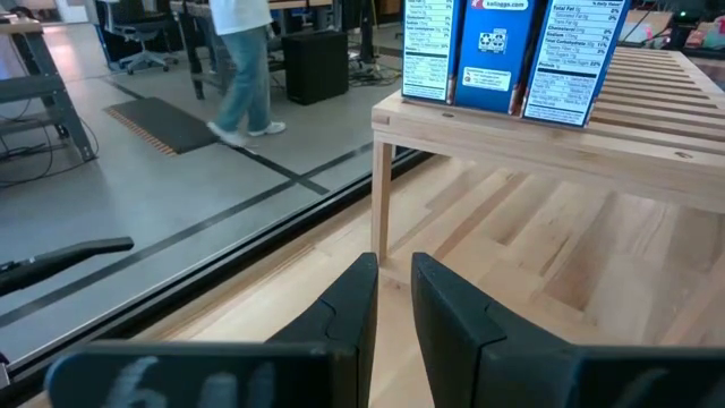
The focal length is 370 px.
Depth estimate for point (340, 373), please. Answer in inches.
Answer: 1.5 inches
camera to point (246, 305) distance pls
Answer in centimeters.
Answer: 33.0 centimeters
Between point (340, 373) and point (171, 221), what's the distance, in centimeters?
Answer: 212.5 centimeters
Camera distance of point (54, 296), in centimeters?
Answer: 146.4 centimeters
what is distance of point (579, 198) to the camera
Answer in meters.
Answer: 0.488 meters
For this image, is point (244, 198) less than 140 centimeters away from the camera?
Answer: No
